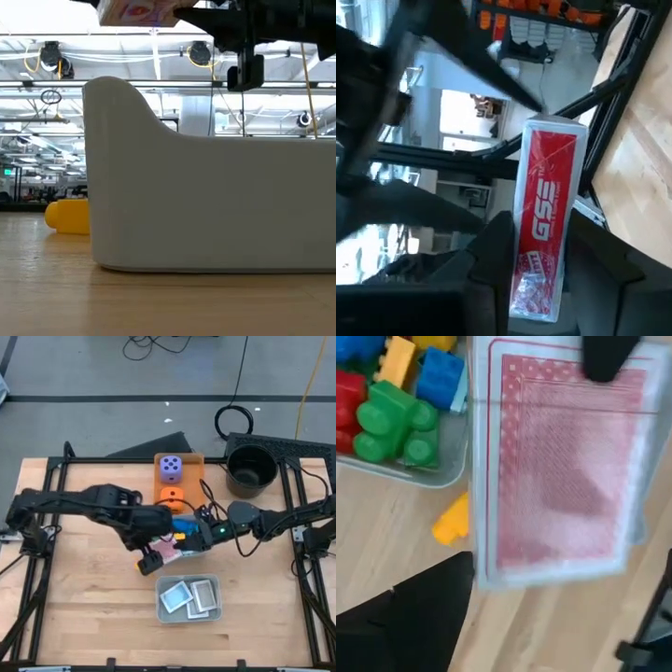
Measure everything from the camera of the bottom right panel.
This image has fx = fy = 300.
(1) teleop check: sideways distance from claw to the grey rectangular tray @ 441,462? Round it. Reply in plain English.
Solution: 4 inches left to line up with the grey rectangular tray @ 441,462.
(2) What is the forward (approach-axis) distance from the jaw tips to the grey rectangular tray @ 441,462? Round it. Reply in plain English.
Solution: 8 inches more.
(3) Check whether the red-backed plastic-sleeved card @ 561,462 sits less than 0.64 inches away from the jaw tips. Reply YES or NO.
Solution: NO.
